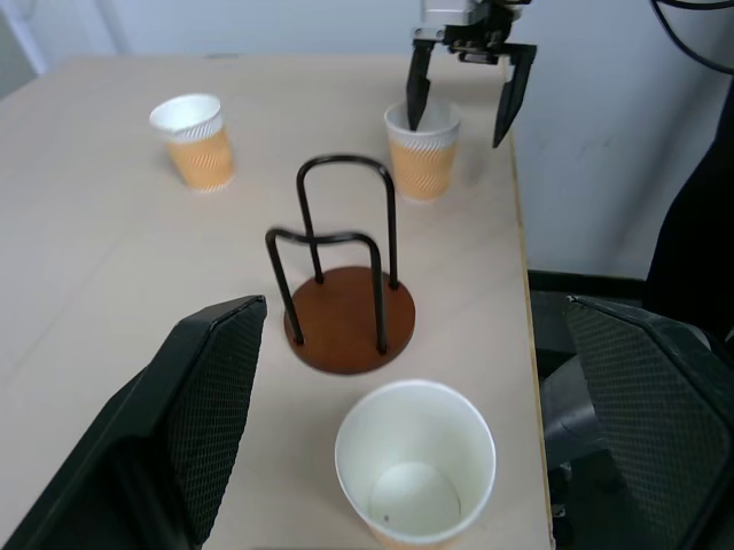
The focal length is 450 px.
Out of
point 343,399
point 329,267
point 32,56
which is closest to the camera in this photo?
point 343,399

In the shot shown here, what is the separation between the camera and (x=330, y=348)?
0.34 metres

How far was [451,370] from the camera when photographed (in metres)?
0.33

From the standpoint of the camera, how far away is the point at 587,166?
0.95 m

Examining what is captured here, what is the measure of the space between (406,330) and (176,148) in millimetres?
307

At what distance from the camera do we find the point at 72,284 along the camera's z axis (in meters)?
0.42

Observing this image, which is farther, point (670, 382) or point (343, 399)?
point (343, 399)

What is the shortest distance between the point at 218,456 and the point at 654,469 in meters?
0.07

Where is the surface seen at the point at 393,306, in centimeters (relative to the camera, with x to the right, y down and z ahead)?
(2.1, 2.3, 36.0)

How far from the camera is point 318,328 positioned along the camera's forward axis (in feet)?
1.15

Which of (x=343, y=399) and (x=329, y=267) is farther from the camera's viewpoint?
(x=329, y=267)

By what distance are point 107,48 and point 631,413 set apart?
1.17 meters

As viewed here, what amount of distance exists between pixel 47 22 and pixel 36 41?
0.07 m

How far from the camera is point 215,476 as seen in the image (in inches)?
2.93

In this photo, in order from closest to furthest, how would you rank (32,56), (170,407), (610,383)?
1. (170,407)
2. (610,383)
3. (32,56)

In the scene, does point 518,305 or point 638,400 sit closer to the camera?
point 638,400

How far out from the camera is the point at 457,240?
418 mm

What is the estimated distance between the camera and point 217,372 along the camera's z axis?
7.5cm

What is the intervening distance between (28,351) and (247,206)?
23.1 centimetres

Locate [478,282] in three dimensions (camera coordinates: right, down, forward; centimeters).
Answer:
(9.4, 0.5, 38.2)

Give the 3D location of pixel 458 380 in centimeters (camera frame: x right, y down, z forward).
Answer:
(6.5, 7.5, 32.4)

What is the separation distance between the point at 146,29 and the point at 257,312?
1.03 meters

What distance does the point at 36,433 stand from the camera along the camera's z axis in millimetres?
320
